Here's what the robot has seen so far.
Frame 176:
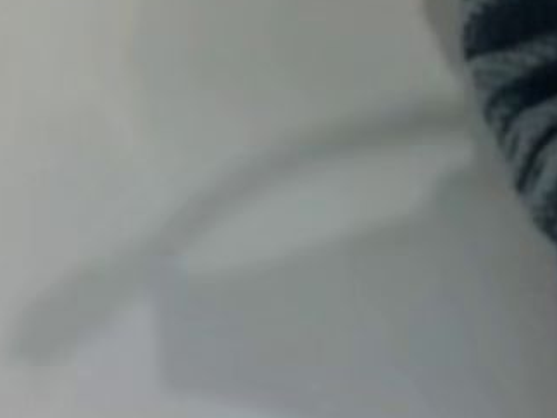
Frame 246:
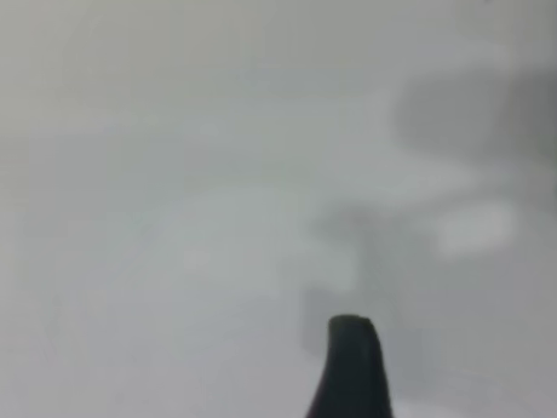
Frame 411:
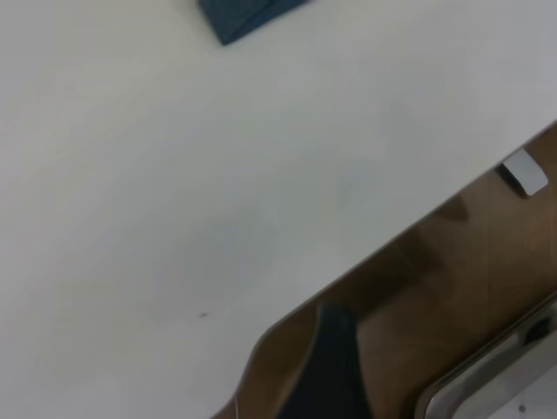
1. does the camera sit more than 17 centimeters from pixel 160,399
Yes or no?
Yes.
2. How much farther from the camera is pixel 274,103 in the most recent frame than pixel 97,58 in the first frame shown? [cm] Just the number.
27.1
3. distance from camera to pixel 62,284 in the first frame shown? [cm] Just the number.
15.1
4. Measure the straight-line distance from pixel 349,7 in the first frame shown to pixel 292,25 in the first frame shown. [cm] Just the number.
0.8
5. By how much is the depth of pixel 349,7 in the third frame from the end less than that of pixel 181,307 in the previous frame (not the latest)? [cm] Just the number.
8.1
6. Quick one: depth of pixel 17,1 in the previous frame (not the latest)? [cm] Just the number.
24.9
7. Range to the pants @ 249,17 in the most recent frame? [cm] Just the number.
41.1
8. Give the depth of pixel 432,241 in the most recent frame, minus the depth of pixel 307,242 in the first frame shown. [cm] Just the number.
104.9
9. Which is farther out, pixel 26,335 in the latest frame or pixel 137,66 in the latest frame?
pixel 137,66 in the latest frame
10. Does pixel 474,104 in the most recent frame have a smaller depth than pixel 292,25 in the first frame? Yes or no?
No.
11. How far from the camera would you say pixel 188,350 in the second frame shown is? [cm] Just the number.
22.1
